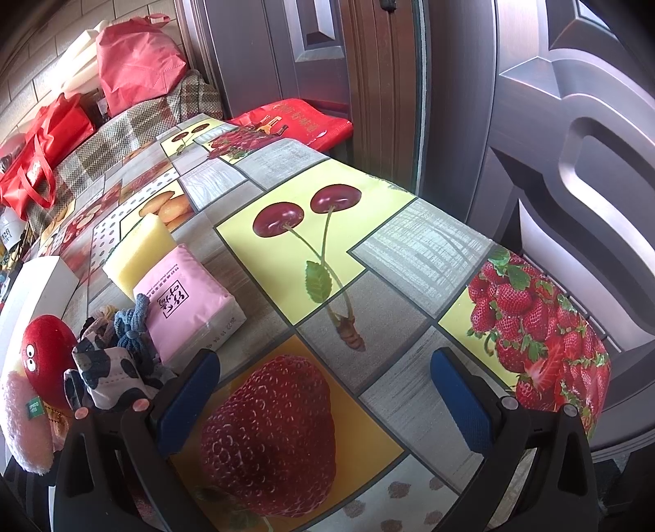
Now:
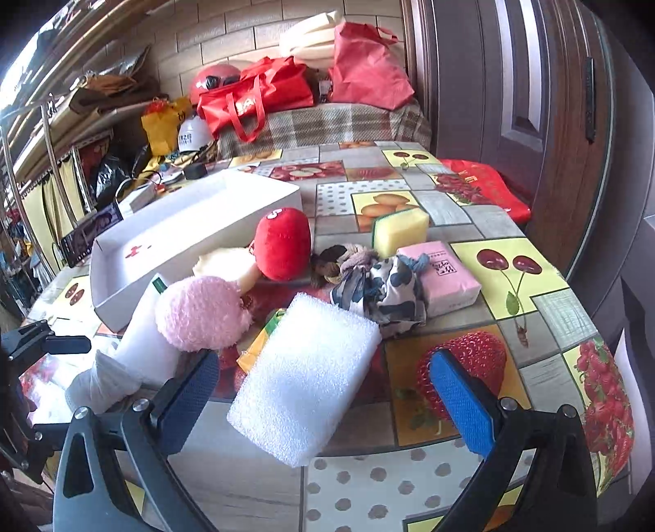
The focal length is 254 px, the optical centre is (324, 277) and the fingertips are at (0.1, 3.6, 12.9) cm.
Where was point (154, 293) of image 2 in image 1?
out of view
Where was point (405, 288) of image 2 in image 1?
[111, 380]
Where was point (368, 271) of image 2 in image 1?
[71, 379]
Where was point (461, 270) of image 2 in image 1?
[197, 289]
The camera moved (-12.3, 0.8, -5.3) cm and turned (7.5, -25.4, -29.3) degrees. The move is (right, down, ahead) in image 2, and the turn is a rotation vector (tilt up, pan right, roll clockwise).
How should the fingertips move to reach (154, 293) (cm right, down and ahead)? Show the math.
In image 1: out of view, so can't triangulate
Depth ≈ 17.3 cm
Right of the camera ≈ -13.9 cm
Down from the camera ≈ 1.3 cm
From the fingertips = (right, down, depth) - fingertips = (-13.9, 1.3, 17.3) - (0.1, 3.6, 12.9) = (-14.0, -2.3, 4.4) cm
Between the fingers? no
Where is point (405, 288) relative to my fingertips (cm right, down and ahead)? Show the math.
In image 1: (111, 380)
Lens distortion: too large to triangulate
Depth ≈ 16.1 cm
Right of the camera ≈ 5.4 cm
Down from the camera ≈ 0.7 cm
From the fingertips = (right, down, depth) - fingertips = (5.4, 0.7, 16.1) - (0.1, 3.6, 12.9) = (5.3, -2.9, 3.2) cm
Between the fingers? no
